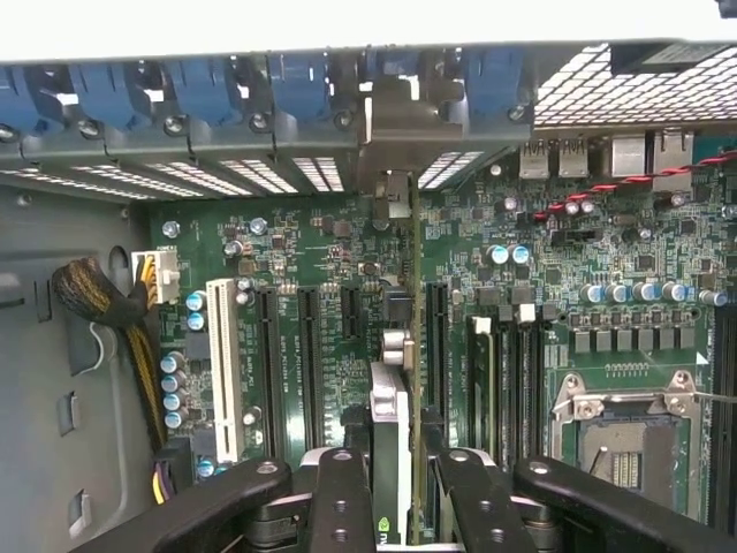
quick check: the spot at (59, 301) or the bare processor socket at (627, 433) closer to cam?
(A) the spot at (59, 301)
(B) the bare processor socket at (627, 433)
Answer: A
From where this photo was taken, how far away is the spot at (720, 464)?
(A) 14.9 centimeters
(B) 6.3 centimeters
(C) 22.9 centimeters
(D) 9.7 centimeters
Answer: C
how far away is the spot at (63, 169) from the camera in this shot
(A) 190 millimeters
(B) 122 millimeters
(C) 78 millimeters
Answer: B
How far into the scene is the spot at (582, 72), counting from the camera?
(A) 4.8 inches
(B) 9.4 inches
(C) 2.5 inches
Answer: A
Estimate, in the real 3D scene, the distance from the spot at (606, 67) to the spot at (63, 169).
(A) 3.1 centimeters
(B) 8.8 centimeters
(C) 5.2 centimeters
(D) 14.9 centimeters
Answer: D
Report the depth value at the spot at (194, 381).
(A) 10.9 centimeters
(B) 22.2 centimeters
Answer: B
